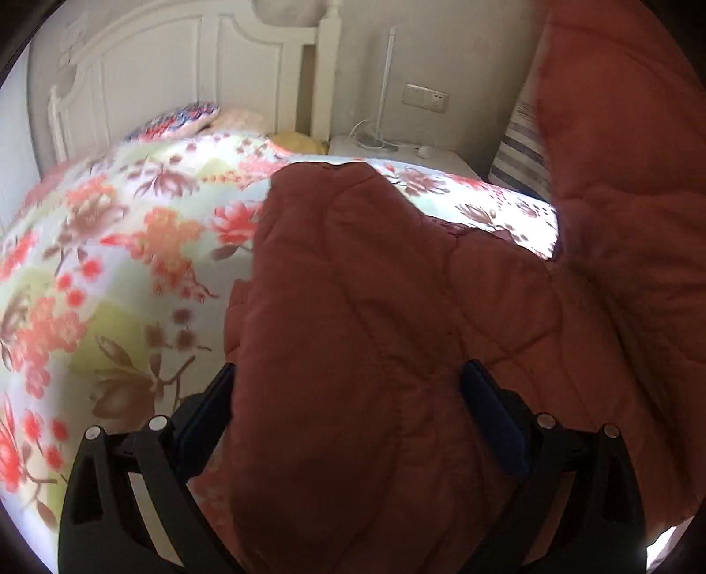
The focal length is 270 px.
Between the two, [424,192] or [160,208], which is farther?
[424,192]

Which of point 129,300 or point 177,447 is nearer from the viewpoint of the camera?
point 177,447

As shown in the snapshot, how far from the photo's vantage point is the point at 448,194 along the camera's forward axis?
0.324 meters

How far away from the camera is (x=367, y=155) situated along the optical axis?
30.67 inches

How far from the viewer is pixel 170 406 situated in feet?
0.391

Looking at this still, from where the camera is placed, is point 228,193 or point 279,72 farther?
point 279,72

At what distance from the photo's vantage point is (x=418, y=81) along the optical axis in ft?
2.492

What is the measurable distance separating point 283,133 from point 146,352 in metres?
0.930

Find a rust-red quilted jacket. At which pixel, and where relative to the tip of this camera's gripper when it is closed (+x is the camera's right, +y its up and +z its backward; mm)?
(388, 309), offset (16, 27, 14)

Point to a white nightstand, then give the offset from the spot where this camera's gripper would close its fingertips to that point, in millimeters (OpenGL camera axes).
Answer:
(401, 155), offset (164, 488, -686)

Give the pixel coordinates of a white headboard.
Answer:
[155, 66]

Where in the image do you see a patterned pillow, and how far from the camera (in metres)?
(177,122), 0.533 metres

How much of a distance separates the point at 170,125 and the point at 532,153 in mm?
1082

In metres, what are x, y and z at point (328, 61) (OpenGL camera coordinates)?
(-0.078, 0.773, -0.670)

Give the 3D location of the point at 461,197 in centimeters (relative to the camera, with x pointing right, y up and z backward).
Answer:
(14.5, 12.6, -32.7)

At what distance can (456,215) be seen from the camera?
28.9cm

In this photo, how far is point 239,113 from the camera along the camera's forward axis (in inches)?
28.89

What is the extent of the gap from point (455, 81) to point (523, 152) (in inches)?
15.39

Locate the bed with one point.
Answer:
(110,265)

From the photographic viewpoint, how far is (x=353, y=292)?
0.384 feet

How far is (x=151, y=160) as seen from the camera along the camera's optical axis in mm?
219

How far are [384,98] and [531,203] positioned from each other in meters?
0.715
